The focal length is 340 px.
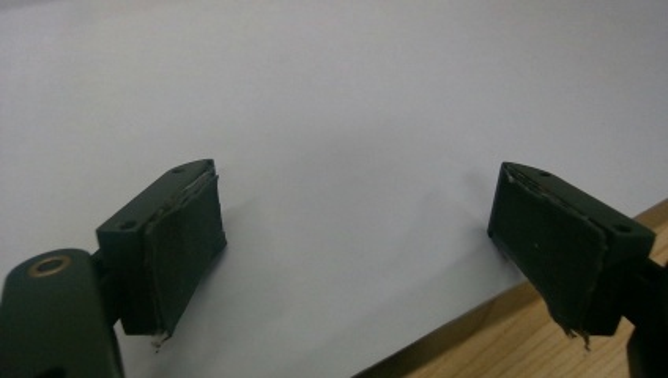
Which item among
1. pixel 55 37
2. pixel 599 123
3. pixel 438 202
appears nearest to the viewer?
pixel 438 202

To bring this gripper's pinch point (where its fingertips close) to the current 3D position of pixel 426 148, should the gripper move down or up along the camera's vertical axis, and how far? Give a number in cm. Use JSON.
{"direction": "up", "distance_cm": 2.1}

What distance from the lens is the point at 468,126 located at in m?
0.128

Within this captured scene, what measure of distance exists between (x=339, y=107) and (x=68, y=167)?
9.7 cm

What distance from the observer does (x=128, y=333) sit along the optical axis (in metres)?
0.064

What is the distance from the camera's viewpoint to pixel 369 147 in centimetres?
12.1

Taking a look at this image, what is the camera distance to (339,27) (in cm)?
16.3

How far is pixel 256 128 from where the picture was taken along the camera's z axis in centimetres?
12.5

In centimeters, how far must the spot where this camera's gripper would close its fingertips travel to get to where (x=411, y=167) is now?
2.2

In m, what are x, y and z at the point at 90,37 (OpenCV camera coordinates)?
(-0.111, -0.070, 0.156)

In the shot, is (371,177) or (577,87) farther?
(577,87)

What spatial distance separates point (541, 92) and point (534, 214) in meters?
0.088

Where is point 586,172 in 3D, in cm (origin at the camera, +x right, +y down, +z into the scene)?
(8.8, -0.5, 11.7)

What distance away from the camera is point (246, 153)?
0.119 metres

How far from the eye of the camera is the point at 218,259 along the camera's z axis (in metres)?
0.097

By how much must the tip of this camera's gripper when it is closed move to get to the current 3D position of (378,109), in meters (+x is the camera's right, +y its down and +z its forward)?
(0.007, -0.037, 0.019)

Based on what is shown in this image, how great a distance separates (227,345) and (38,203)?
78mm

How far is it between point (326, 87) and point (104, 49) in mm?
102

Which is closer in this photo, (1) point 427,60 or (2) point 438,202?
(2) point 438,202

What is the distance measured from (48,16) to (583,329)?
23.8 cm

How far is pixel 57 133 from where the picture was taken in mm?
123

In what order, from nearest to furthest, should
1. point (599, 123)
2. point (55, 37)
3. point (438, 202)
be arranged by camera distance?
point (438, 202)
point (599, 123)
point (55, 37)

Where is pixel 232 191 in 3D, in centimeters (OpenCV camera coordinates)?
(-3.2, 0.1, 11.0)

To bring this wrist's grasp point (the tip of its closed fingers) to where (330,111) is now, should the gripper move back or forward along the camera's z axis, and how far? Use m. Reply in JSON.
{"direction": "forward", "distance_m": 0.018}

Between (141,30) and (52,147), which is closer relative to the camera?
(52,147)

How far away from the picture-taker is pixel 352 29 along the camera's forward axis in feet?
0.530

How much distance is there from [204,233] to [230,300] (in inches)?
0.83
